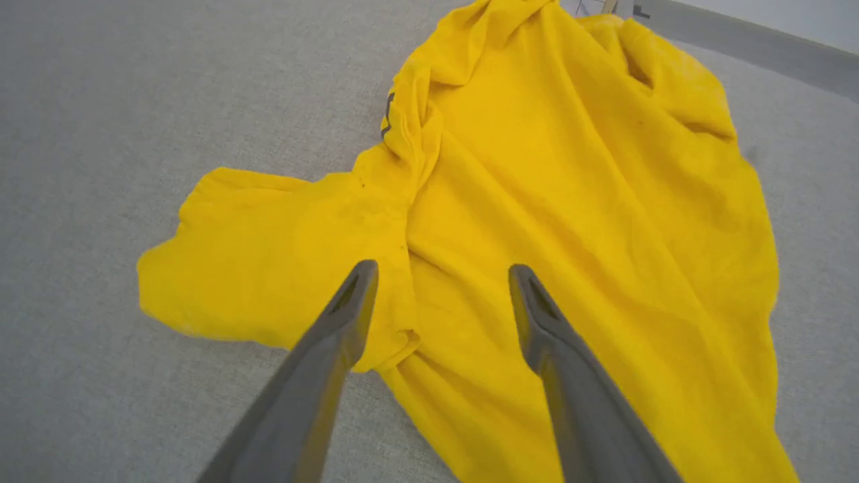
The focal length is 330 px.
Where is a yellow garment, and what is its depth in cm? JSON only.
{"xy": [556, 163], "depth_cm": 20.9}
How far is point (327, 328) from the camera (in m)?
0.080
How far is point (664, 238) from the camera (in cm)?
19.2
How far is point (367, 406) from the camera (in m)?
0.162
